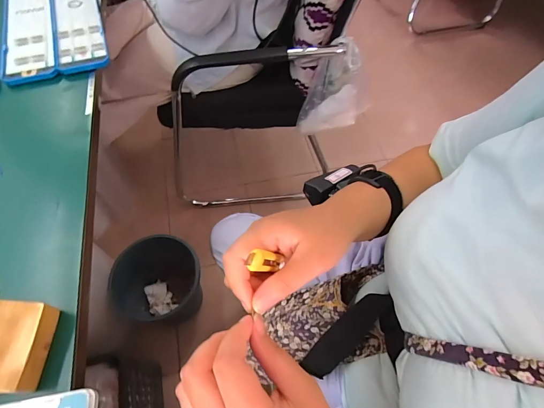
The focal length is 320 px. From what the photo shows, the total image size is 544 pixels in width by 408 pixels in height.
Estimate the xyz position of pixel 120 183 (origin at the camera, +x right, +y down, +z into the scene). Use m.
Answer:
(-0.542, -0.072, 1.139)

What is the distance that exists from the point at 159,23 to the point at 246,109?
0.944ft

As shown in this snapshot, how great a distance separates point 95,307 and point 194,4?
0.78 meters

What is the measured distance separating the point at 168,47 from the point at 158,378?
2.917 ft

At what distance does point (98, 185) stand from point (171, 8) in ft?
2.22

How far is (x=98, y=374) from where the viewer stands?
68.7 centimetres

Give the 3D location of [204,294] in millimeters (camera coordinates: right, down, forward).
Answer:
(-222, 298, 1049)

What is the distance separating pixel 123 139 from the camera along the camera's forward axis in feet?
4.21

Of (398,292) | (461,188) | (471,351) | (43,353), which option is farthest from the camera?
(43,353)

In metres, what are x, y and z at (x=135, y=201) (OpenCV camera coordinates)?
(-0.508, -0.009, 1.185)

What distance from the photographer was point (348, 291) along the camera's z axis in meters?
0.41

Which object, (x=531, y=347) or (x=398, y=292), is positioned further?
(x=398, y=292)

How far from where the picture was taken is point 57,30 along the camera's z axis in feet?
1.99

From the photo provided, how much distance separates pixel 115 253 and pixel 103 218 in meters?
0.13

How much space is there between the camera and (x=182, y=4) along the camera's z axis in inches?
24.08

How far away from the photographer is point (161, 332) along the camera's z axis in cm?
95.8

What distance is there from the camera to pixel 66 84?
560 mm

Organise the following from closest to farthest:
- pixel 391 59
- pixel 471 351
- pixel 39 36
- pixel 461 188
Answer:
pixel 471 351, pixel 461 188, pixel 39 36, pixel 391 59

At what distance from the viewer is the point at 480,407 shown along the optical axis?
189 mm

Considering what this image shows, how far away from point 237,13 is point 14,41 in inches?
16.77

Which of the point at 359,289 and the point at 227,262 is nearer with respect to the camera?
the point at 227,262

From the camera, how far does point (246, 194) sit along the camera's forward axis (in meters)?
1.21

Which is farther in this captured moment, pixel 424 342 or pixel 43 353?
pixel 43 353
